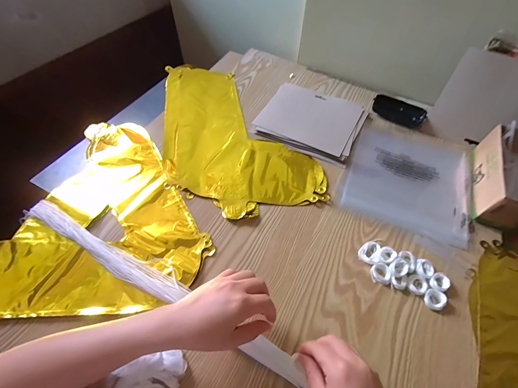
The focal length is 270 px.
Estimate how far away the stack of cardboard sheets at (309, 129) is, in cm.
57.3
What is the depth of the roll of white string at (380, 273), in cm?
38.7
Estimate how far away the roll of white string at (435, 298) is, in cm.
36.7
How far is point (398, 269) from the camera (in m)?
0.38
